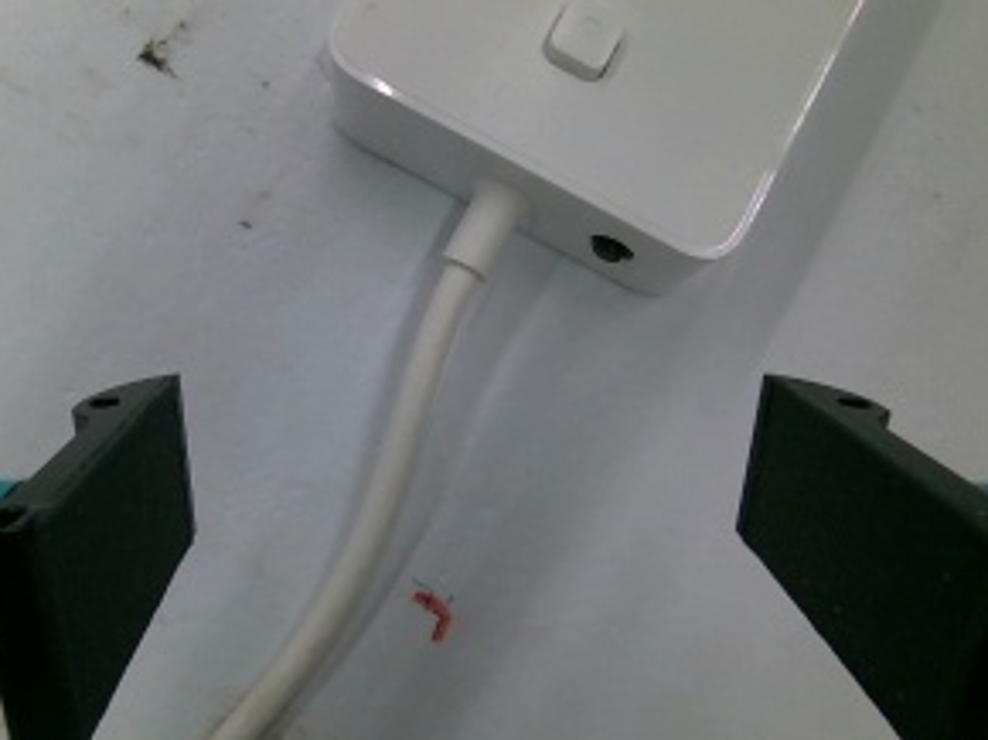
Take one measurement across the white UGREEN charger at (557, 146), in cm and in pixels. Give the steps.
Physical span ~ 8.4 cm
Edges: (362, 146), (788, 146)
Span in pixels = 788 - 362 = 426 px
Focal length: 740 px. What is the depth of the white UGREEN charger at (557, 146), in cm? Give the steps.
Depth = focal length * physical span / span in pixels = 740 * 8.4 / 426 = 14.6 cm
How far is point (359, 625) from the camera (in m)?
0.159
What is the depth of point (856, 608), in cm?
8.4
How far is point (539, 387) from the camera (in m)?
0.162
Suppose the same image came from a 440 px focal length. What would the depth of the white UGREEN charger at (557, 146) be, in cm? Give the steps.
Depth = focal length * physical span / span in pixels = 440 * 8.4 / 426 = 8.7 cm
